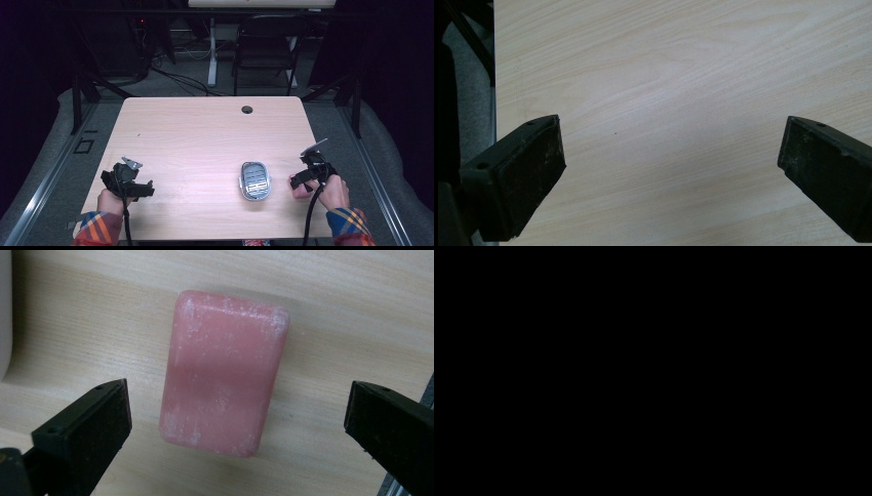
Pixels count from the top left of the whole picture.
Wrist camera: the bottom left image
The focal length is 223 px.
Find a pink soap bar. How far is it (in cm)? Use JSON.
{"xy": [225, 372], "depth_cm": 10.1}
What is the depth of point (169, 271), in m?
0.123
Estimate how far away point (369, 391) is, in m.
0.077
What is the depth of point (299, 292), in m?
0.120
